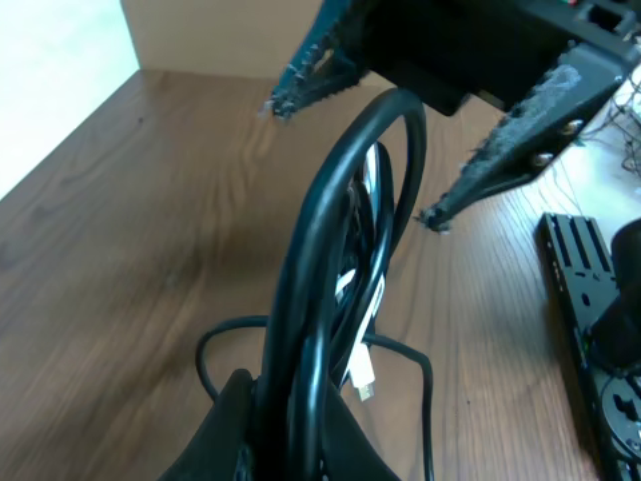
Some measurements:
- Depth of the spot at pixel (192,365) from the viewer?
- 16.6 inches
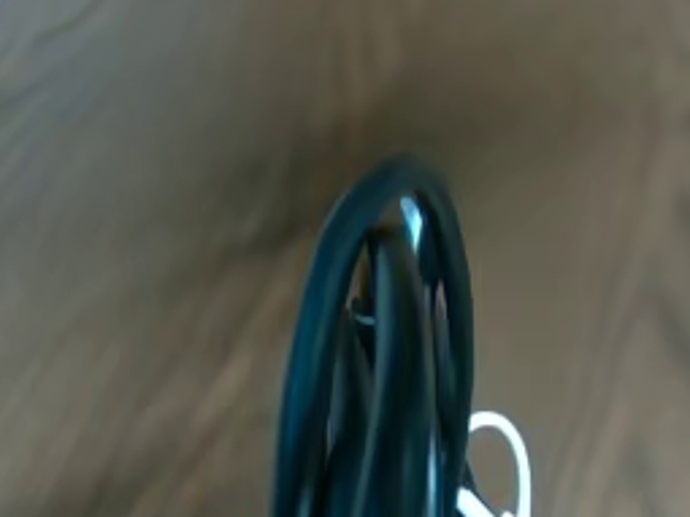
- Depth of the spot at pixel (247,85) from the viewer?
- 23.5 inches
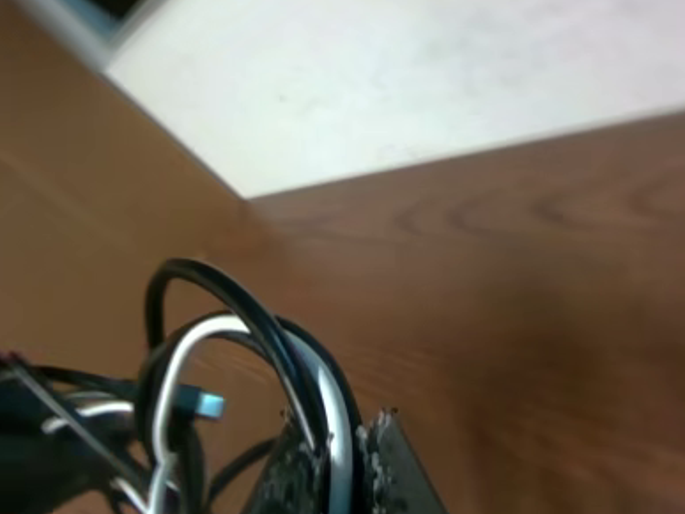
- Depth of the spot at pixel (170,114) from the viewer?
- 40.5 inches
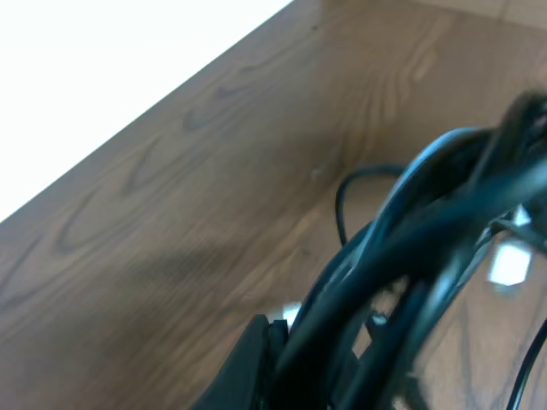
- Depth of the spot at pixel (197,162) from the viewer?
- 20.9 inches
